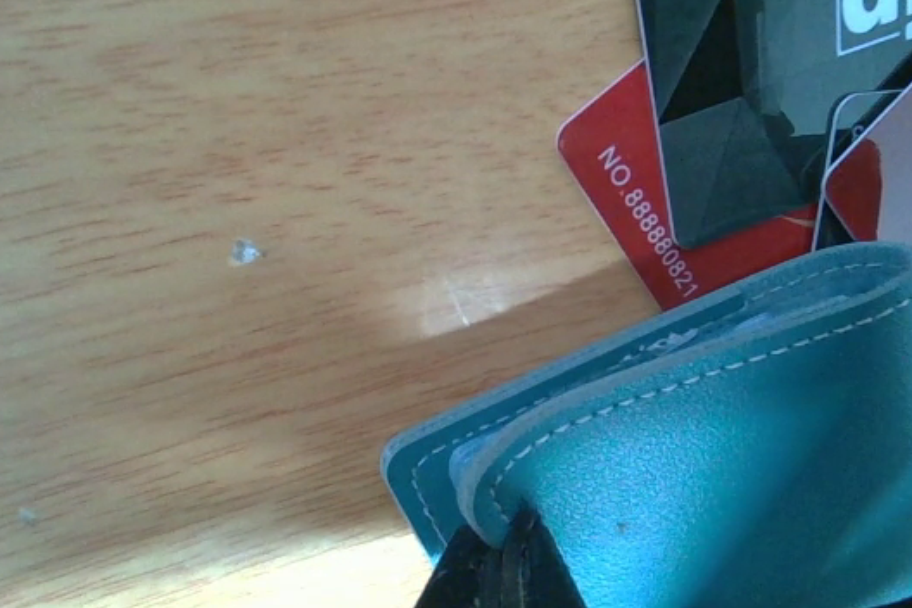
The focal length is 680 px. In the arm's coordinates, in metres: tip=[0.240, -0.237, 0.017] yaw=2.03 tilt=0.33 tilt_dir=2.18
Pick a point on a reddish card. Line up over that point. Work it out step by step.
Reddish card: at (607, 145)
Going straight down, the gripper lands at: (478, 515)
Offset right in the picture ≈ 0.016 m
Offset up in the picture ≈ 0.056 m
Picture right, in the arm's axes = (cos(yaw), sin(yaw)) = (cos(2.03), sin(2.03)) = (-0.443, 0.896)
Picture up, in the arm's axes = (-sin(yaw), cos(yaw)) = (-0.896, -0.443)
Move = offset right · picture right + offset up · picture up = 0.016 · (-0.443, 0.896) + 0.056 · (-0.896, -0.443) = (-0.057, -0.010) m
Goal = tip + move = (0.240, -0.237) + (-0.057, -0.010) = (0.183, -0.247) m
Length of the move = √((-0.057)² + (-0.010)²) = 0.058 m
Lined up to begin with (within 0.02 m)? 0.058 ≥ 0.02, so no
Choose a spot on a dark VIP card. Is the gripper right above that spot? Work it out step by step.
Dark VIP card: at (774, 16)
Going straight down, the gripper lands at: (478, 515)
Offset right in the picture ≈ 0.039 m
Offset up in the picture ≈ 0.071 m
Picture right, in the arm's axes = (cos(yaw), sin(yaw)) = (cos(2.03), sin(2.03)) = (-0.443, 0.896)
Picture up, in the arm's axes = (-sin(yaw), cos(yaw)) = (-0.896, -0.443)
Move = offset right · picture right + offset up · picture up = 0.039 · (-0.443, 0.896) + 0.071 · (-0.896, -0.443) = (-0.081, 0.003) m
Goal = tip + move = (0.240, -0.237) + (-0.081, 0.003) = (0.159, -0.234) m
Length of the move = √((-0.081)² + 0.003²) = 0.081 m
Lined up (within 0.02 m)? 0.081 ≥ 0.02, so no
